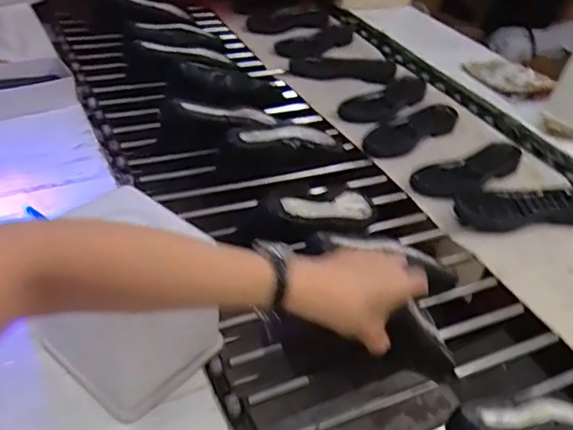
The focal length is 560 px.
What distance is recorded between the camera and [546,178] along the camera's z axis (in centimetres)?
108.3

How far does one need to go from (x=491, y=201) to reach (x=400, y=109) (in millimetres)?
327

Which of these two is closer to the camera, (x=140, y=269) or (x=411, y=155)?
(x=140, y=269)

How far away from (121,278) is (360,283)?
195mm

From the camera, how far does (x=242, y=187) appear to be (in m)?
0.993

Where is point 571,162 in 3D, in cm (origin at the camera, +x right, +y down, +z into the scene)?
(56.1, -10.3, 111.1)

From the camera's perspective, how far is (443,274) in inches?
32.36

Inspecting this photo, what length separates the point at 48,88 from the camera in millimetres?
1059

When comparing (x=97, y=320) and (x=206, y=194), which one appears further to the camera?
(x=206, y=194)

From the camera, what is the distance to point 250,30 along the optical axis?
1.602 m

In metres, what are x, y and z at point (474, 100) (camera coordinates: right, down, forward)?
(0.434, -0.265, 1.303)

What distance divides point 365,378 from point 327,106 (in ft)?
2.399

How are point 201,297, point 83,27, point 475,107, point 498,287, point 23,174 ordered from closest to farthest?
point 201,297 → point 498,287 → point 23,174 → point 475,107 → point 83,27

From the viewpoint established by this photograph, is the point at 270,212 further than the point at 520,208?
No

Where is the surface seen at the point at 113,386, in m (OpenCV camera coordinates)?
(-0.172, 0.170, 0.558)

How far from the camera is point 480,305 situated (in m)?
0.811

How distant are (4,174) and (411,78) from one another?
891 millimetres

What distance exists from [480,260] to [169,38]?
0.872 metres

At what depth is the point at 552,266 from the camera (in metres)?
0.867

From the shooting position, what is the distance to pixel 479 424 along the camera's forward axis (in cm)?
52.0

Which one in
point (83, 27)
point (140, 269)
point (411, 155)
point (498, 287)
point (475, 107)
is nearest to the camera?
point (140, 269)

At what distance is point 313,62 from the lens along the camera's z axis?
1.354 m

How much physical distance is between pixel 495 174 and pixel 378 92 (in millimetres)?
339
